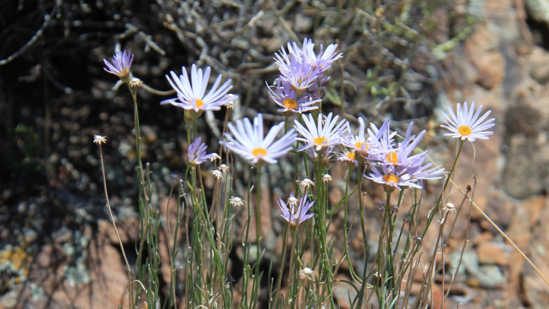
real length of the white daisy flower at x=198, y=91 (millimeters)?
35 millimeters
Width across the purple aster flower at x=402, y=162, please. In millimeters, please.
37 millimeters
Please compute the straight-line distance between the white daisy flower at x=198, y=91 and the purple aster flower at x=402, y=162. In millimeters, please.
115 millimeters
Estimate how far from the lens the flower cluster at x=301, y=76 is. In millimeters, please.
311 millimeters
